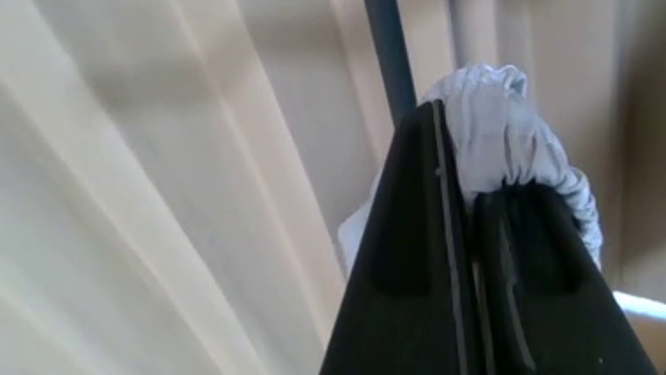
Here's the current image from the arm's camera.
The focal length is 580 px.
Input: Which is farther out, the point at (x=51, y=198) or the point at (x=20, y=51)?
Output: the point at (x=51, y=198)
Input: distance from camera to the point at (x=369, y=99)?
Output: 0.663 meters
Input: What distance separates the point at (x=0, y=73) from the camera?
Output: 0.565 meters
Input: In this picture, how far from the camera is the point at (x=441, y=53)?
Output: 0.619 meters
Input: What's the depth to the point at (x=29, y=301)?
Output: 0.803 meters
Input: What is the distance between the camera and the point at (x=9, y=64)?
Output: 0.561 meters
